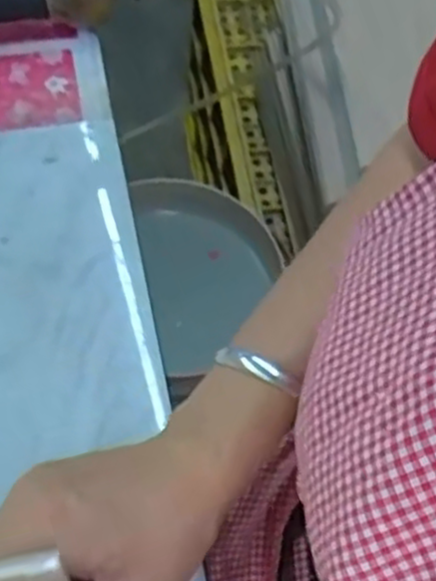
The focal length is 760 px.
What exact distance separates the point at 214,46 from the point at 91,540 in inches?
38.92

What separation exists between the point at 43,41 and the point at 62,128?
8.5 cm

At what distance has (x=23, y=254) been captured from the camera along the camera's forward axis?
0.466 meters

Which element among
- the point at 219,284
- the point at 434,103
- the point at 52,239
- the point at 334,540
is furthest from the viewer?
the point at 219,284

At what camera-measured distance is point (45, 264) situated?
0.464m

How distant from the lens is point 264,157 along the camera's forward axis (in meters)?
1.032

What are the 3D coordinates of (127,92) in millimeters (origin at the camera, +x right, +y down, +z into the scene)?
(-175, -376, 1492)

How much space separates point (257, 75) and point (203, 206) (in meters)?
0.264

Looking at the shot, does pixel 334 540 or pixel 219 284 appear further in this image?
pixel 219 284

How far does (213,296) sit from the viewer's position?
0.899 metres

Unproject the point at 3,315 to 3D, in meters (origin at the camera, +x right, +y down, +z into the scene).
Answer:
(-0.126, 0.015, 0.441)

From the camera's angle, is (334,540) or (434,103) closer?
(334,540)

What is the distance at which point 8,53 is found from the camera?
1.850 ft

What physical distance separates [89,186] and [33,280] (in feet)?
0.261

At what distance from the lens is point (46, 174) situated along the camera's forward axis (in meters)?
0.497

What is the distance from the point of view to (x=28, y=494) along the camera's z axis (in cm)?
31.2

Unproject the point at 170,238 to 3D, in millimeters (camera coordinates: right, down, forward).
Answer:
(-58, -61, 914)

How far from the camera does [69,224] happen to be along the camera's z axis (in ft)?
1.588

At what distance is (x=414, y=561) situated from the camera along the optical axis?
0.660ft

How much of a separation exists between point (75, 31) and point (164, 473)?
38.0cm

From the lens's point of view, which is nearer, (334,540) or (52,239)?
(334,540)

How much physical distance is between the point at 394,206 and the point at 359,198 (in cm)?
14.1

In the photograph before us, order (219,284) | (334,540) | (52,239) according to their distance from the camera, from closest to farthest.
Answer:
(334,540) < (52,239) < (219,284)
